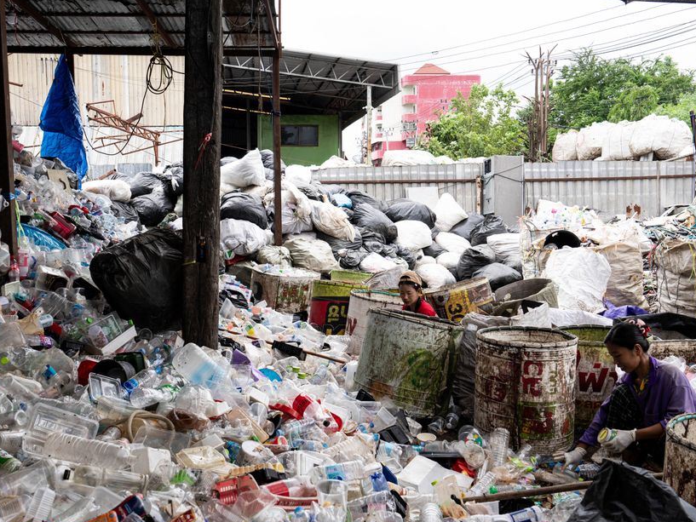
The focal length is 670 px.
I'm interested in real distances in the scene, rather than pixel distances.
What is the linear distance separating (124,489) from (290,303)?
15.2ft

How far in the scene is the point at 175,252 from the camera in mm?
4373

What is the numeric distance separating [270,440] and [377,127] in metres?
52.6

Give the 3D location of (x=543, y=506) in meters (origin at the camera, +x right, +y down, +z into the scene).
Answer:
(0.94, 1.18, 3.31)

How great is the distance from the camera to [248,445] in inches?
117

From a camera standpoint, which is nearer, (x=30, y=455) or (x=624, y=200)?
(x=30, y=455)

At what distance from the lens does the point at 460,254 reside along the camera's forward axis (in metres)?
10.2

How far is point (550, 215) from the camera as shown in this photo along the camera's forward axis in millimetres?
9563

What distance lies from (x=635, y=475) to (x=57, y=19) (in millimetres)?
7419

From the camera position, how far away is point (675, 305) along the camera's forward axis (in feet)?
22.6

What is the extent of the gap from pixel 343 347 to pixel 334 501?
2.96m

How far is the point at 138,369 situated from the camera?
12.0ft

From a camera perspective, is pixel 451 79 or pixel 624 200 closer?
pixel 624 200

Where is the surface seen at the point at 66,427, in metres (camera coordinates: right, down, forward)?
(-1.25, 0.74, 2.88)

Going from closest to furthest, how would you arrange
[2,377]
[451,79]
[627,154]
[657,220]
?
[2,377], [657,220], [627,154], [451,79]

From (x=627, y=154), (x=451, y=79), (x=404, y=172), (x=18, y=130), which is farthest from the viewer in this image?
(x=451, y=79)

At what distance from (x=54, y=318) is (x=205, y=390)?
1592 mm

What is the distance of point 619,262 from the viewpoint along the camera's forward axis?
7.84m

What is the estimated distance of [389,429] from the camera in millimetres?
3886

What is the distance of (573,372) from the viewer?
396cm

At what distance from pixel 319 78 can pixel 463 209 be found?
17.3ft

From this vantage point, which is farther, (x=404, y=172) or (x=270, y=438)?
(x=404, y=172)

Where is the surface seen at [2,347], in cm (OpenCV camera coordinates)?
(-202, 50, 377)
